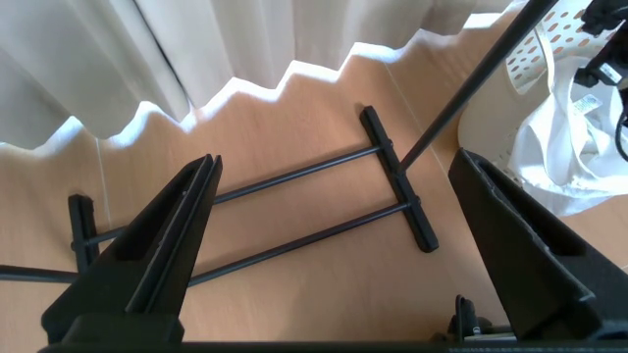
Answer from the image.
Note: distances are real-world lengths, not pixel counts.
Give an estimate of the distance between pixel column 270, row 65 and pixel column 407, row 44.

46.6 cm

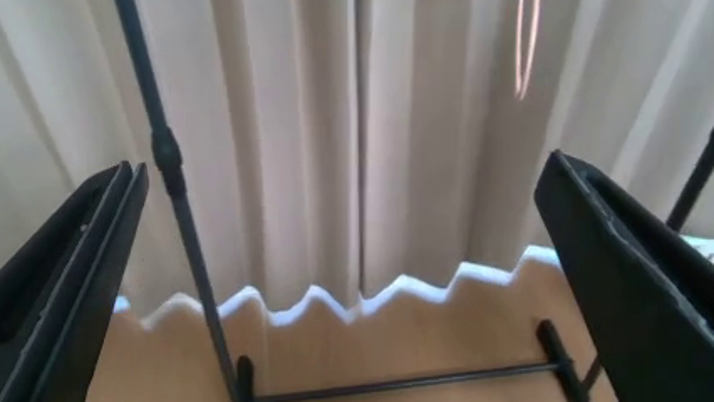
Give an estimate of the distance between pixel column 565, row 394 and pixel column 631, row 315.

129.0 cm

